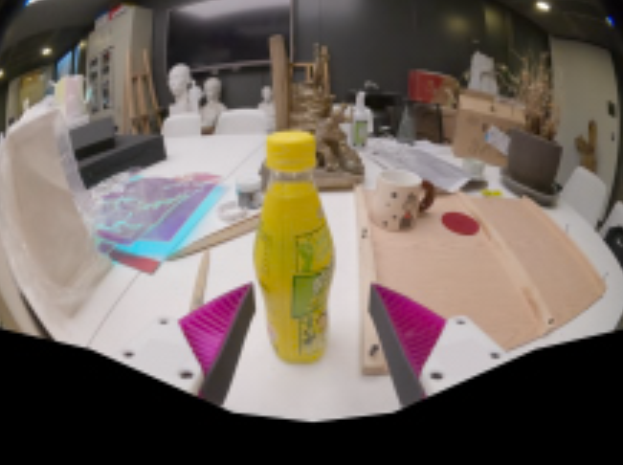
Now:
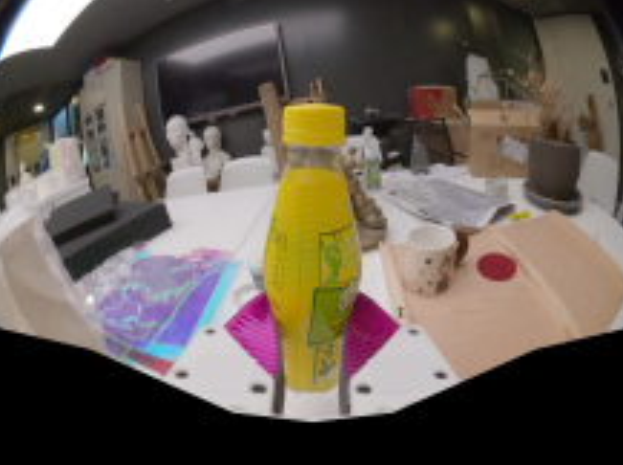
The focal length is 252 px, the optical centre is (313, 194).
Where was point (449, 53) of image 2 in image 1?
[457, 46]
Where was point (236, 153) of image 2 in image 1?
[234, 105]
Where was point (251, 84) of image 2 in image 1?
[257, 44]
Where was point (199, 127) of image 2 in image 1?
[201, 77]
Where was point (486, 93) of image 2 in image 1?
[486, 89]
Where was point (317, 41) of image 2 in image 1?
[329, 12]
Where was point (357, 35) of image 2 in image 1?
[369, 13]
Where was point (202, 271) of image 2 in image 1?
[193, 188]
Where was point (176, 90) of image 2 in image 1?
[183, 41]
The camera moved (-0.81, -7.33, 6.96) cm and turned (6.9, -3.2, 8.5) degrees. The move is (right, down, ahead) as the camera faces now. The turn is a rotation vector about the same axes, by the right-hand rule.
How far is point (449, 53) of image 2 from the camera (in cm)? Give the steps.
Match in image 1: (457, 46)
Lens distortion: too large to triangulate
Estimated depth ≈ 214.8 cm
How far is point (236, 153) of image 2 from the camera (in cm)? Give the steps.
Match in image 1: (234, 105)
Lens distortion: too large to triangulate
Estimated depth ≈ 258.5 cm
